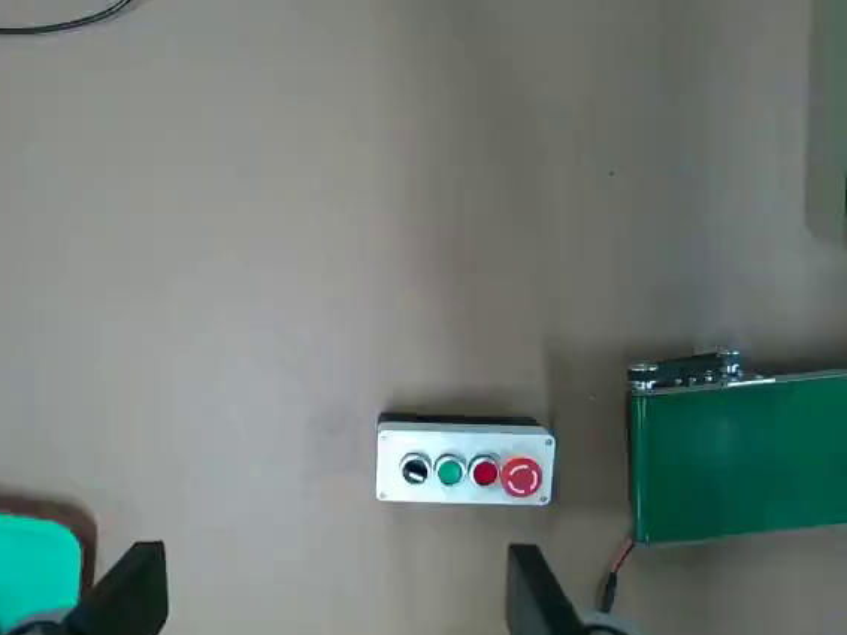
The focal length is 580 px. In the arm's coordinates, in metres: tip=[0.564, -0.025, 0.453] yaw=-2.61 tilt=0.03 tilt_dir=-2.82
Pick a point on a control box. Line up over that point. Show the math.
Control box: at (466, 463)
Going straight down, the gripper lands at: (358, 356)
Gap right in the picture ≈ 0.103 m
Gap up in the picture ≈ -0.095 m
Picture right, in the arm's axes = (cos(yaw), sin(yaw)) = (cos(-2.61), sin(-2.61)) = (-0.862, -0.507)
Picture up, in the arm's axes = (-sin(yaw), cos(yaw)) = (0.507, -0.862)
Move = gap right × picture right + gap up × picture up = 0.103 × (-0.862, -0.507) + (-0.095) × (0.507, -0.862) = (-0.137, 0.030) m
Goal = tip + move = (0.564, -0.025) + (-0.137, 0.030) = (0.427, 0.005) m
Length of the move = √((-0.137)² + 0.030²) = 0.140 m
Lined up to begin with (within 0.02 m)? 0.140 ≥ 0.02, so no
